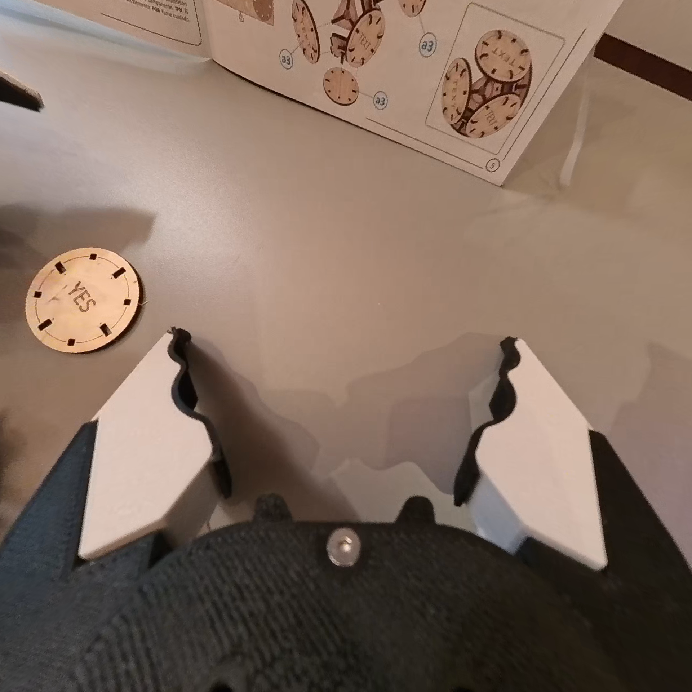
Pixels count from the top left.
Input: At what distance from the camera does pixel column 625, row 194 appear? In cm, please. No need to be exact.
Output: 16
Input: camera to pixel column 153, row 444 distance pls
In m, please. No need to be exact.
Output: 0.07
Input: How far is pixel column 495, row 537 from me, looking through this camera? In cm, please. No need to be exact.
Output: 6
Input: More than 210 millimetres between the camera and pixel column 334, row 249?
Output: no
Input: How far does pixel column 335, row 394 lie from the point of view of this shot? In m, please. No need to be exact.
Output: 0.14
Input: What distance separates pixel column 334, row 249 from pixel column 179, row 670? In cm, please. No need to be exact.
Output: 15
